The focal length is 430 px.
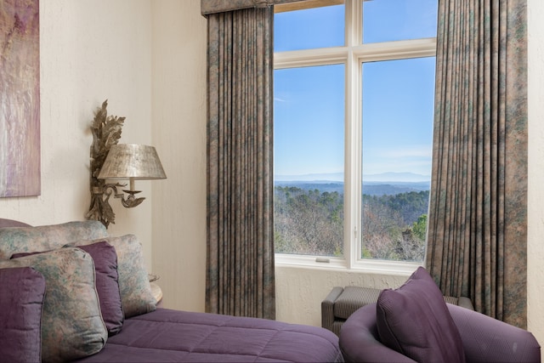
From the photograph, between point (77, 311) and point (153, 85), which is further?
point (153, 85)

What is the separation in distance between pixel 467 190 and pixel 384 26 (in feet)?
4.14

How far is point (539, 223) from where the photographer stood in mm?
2562

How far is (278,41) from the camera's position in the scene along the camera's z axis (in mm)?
3227

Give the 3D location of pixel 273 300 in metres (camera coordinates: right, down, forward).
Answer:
(0.01, 0.84, 3.03)

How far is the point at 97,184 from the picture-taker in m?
2.77

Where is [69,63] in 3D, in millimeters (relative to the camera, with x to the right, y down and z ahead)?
(-1218, -710, 2562)

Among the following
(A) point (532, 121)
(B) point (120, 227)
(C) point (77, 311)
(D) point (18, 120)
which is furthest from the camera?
(B) point (120, 227)

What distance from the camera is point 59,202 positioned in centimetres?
250

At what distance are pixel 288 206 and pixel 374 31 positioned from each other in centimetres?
140

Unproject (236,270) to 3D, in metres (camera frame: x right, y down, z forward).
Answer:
(-0.26, 0.65, 3.10)

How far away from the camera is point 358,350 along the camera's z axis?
144 centimetres

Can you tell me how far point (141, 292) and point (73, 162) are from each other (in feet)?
3.37

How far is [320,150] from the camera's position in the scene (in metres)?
3.17

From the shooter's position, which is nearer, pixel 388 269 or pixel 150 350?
pixel 150 350

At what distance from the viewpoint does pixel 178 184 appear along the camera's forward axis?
3.36 m

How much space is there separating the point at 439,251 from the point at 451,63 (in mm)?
1179

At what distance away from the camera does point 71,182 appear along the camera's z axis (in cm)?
260

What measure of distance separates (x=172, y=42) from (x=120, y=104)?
0.71 meters

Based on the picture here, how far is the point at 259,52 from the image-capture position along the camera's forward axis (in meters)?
3.06

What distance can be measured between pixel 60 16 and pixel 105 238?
139 cm

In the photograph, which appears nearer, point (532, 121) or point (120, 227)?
point (532, 121)

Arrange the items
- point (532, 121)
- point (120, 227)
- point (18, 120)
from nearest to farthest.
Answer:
1. point (18, 120)
2. point (532, 121)
3. point (120, 227)
